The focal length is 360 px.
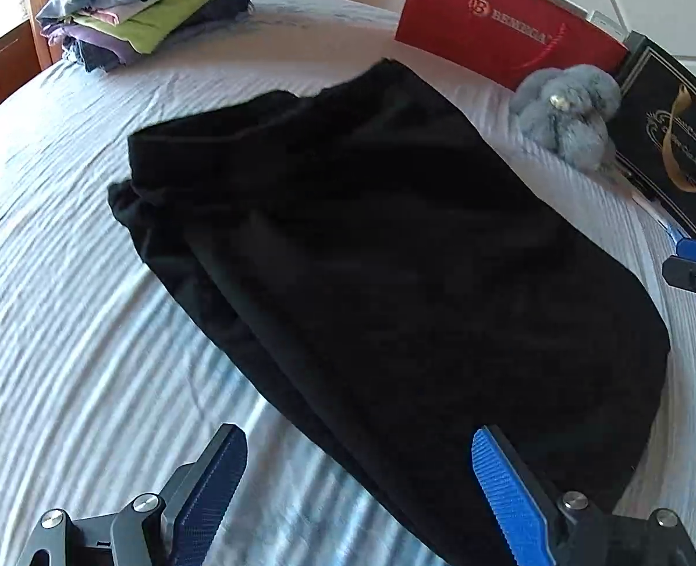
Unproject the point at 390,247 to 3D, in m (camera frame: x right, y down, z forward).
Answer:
(0.021, -0.018, 0.177)

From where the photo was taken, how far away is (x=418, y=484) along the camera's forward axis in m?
0.12

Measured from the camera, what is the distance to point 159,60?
322mm

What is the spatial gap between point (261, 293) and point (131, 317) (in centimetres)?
7.4

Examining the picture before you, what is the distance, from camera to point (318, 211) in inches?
7.07

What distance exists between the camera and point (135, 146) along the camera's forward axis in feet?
0.50

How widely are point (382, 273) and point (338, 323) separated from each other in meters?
0.03

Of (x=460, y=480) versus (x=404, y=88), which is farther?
(x=404, y=88)

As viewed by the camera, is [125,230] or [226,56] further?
[226,56]

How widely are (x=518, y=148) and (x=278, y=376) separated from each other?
0.30 meters

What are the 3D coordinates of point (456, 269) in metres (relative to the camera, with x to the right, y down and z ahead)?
(0.055, -0.008, 0.178)

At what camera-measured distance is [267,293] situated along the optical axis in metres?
0.15

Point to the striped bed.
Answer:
[41,347]

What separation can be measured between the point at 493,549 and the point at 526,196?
0.702 feet

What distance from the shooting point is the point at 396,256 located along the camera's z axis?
175 mm

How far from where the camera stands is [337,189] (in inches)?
7.31

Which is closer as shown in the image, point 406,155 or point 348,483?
point 348,483

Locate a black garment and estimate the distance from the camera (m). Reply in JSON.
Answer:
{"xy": [396, 266], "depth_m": 0.172}

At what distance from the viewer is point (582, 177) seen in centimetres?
30.2
